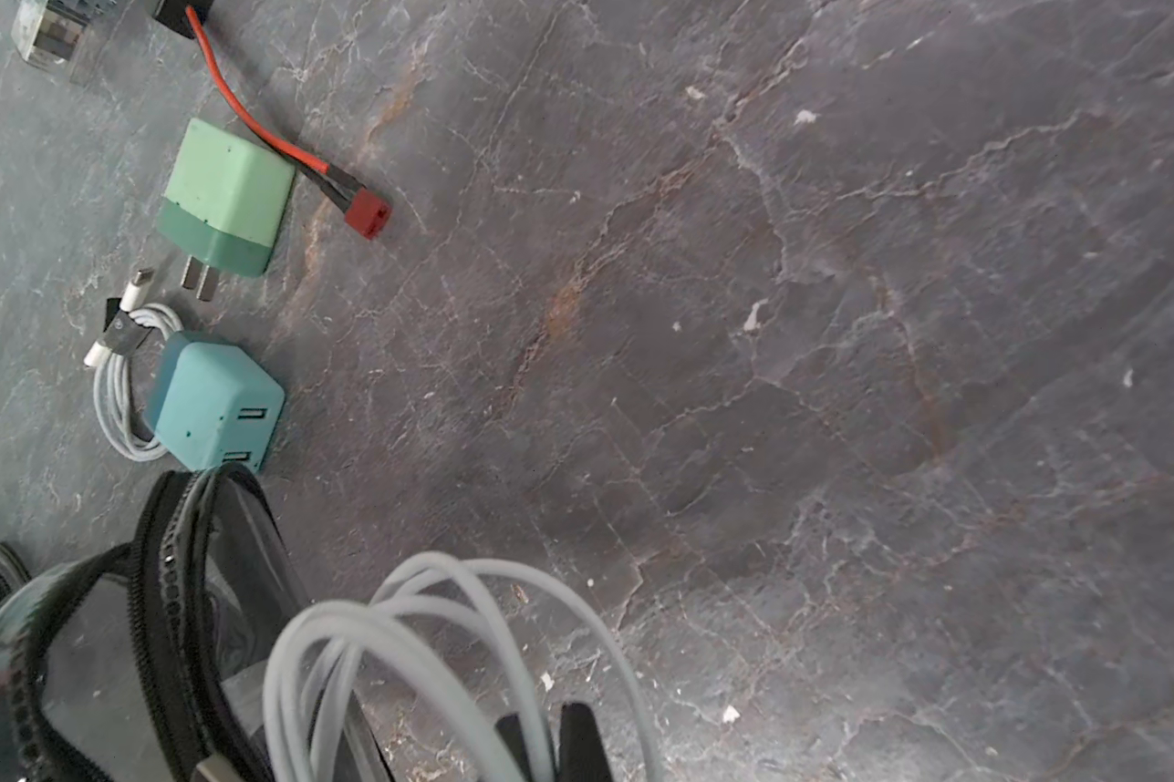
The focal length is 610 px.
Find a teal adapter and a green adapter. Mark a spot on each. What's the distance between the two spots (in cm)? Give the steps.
Teal adapter: at (217, 397), depth ≈ 22.5 cm
Green adapter: at (230, 185), depth ≈ 22.5 cm
Offset across the image ≈ 7.3 cm
Depth offset = 22.5 - 22.5 = 0.0 cm
Distance = √(offset across the image² + depth offset²) = √(7.3² + 0.0²) = 7.3 cm
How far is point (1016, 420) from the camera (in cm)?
13.0
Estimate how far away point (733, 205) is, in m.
0.160
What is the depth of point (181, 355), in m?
0.233
